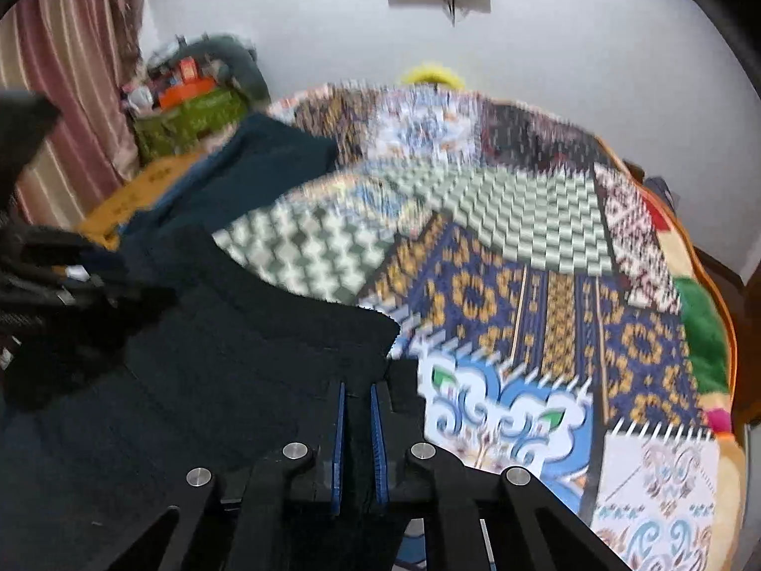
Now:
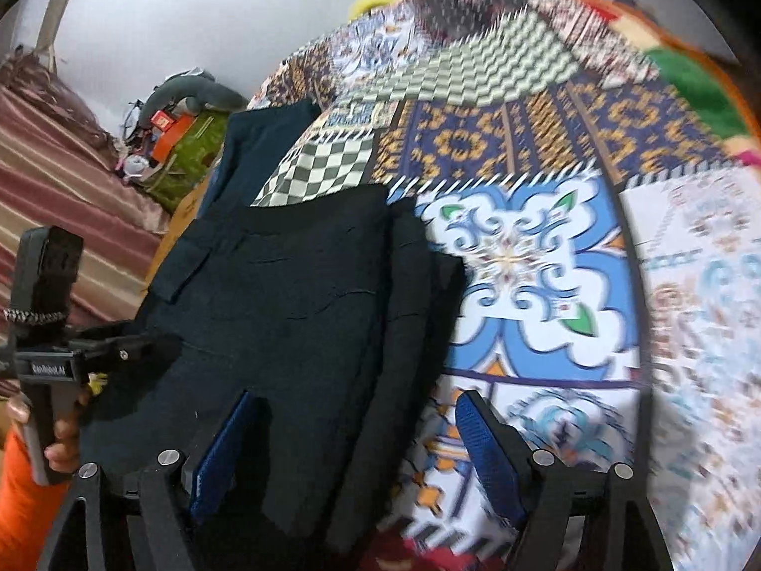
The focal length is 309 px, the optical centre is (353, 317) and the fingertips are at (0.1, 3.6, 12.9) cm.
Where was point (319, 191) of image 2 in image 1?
[309, 269]
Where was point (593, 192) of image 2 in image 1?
[580, 420]
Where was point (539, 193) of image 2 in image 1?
[530, 394]
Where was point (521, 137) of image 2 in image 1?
[533, 318]
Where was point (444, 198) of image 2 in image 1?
[440, 358]
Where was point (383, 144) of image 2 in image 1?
[400, 256]
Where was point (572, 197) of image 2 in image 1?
[560, 416]
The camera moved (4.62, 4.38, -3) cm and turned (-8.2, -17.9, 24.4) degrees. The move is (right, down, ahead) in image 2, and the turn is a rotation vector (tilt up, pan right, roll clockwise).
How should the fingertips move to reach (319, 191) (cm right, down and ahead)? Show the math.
Same point in image 1: (309, 269)
Lens distortion: small
With the camera's turn undone = (309, 269) rotated by (8.2, 17.9, -24.4) degrees = (378, 226)
Parallax in x = 378 − 319 = 59 px
Pixels from centre = 378 − 353 = 25 px
Depth = (focal length × move right − pixels from centre × move ahead) ÷ parallax = (309 × 4.62 − 25 × (-3)) ÷ 59 = (1427.58 − (-75)) ÷ 59 = 1502.58 ÷ 59 = 25.5 cm
Right of the camera ≈ -3.0 cm
Down from the camera ≈ -11.0 cm
From the fingertips = (right, down, depth) − fingertips = (-3.0, -11.0, 25.5) − (0.1, 3.6, 12.9) = (-3.1, -14.6, 12.6) cm
Is that point where the fingertips would close? no
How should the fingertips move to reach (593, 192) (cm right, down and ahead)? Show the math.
Same point in image 1: (580, 420)
Lens distortion: too large to triangulate
Estimated depth ≈ 12.0 cm
Right of the camera ≈ 13.1 cm
Down from the camera ≈ -6.8 cm
From the fingertips = (right, down, depth) − fingertips = (13.1, -6.8, 12.0) − (0.1, 3.6, 12.9) = (13.0, -10.4, -0.9) cm
Is that point where the fingertips would close? no
